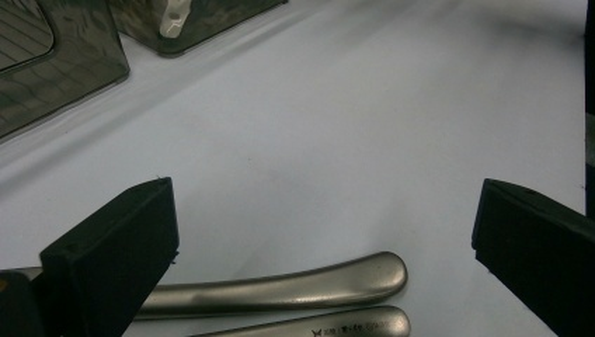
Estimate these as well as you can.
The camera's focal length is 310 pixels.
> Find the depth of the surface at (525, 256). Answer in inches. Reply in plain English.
The surface at (525, 256) appears at a camera distance of 2.7 inches.
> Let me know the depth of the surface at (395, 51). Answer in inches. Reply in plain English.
The surface at (395, 51) is at a depth of 10.1 inches.
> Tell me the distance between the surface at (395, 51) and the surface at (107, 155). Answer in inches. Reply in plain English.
A string stretched from the surface at (395, 51) to the surface at (107, 155) would measure 8.9 inches.
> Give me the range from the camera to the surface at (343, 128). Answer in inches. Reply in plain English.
From the viewpoint of this photo, the surface at (343, 128) is 7.4 inches away.
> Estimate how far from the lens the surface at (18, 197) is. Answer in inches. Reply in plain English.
The range from the camera to the surface at (18, 197) is 5.2 inches.
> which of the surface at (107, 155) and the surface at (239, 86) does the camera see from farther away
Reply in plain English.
Seen from the camera, of the surface at (107, 155) and the surface at (239, 86) the further one is the surface at (239, 86).
